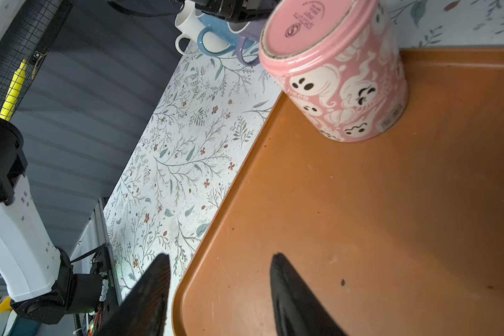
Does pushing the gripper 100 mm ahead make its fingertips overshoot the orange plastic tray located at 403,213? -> Yes
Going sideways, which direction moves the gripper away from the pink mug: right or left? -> left
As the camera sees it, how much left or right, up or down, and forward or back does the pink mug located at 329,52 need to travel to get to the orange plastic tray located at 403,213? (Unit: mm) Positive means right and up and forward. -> (+75, -102, +35)
